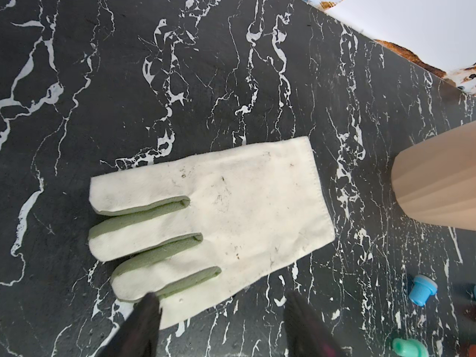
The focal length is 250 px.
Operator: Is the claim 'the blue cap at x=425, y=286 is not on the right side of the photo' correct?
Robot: no
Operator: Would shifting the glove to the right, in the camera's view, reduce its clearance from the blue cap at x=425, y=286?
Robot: yes
